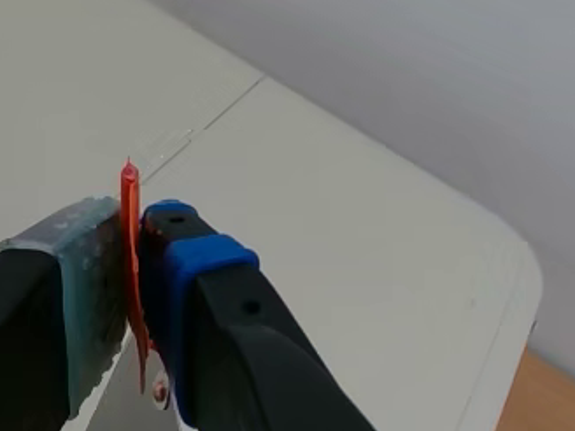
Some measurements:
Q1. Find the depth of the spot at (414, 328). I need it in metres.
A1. It's roughly 0.465 metres from the lens.

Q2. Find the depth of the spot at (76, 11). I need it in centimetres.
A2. The camera is 56.1 centimetres from the spot at (76, 11).

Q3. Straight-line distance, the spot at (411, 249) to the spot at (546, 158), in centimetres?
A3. Around 23.7 centimetres, point to point.

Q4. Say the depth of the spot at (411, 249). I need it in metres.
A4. The camera is 0.512 metres from the spot at (411, 249).

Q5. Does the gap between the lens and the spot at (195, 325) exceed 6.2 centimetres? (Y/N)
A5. Y

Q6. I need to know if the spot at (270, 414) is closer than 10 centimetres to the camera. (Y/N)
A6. Y

